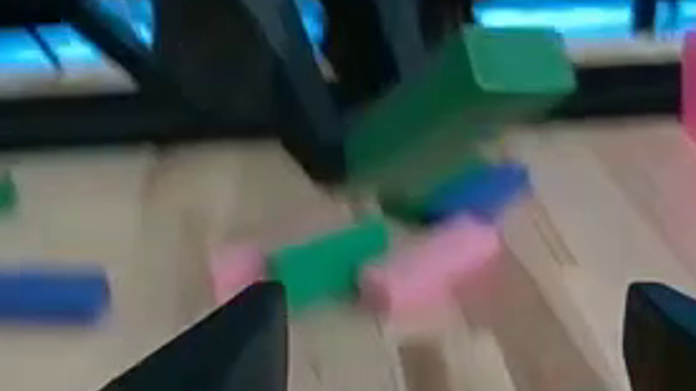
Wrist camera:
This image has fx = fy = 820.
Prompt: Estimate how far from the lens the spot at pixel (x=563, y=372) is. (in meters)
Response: About 0.340 meters from the camera.

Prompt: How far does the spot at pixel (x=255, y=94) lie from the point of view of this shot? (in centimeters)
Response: Estimated at 22.7 centimeters.

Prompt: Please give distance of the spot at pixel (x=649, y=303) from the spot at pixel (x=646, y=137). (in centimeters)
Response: I get 47.6 centimeters.

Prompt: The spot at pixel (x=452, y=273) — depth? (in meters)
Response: That's 0.399 meters.

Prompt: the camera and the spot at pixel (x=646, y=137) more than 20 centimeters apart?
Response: Yes.

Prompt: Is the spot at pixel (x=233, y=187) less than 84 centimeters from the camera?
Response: Yes.

